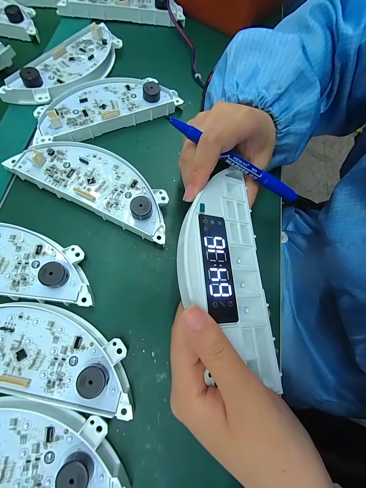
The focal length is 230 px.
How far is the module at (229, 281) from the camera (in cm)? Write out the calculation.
Edges: (235, 168), (277, 395)
Actual size across the view ≈ 16.8 cm
Apparent size = √((277 - 235)² + (395 - 168)²) = 231 px
Distance from the camera = focal length × actual size / apparent size = 230 × 16.8 / 231 = 16.7 cm
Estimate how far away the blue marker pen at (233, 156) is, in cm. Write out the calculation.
Edges: (168, 117), (297, 200)
Actual size across the view ≈ 12.5 cm
Apparent size = √((297 - 168)² + (200 - 117)²) = 153 px
Distance from the camera = focal length × actual size / apparent size = 230 × 12.5 / 153 = 18.8 cm
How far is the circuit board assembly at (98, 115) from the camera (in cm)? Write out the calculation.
Edges: (31, 143), (182, 99)
Actual size across the view ≈ 19.1 cm
Apparent size = √((182 - 31)² + (143 - 99)²) = 157 px
Distance from the camera = focal length × actual size / apparent size = 230 × 19.1 / 157 = 28.0 cm
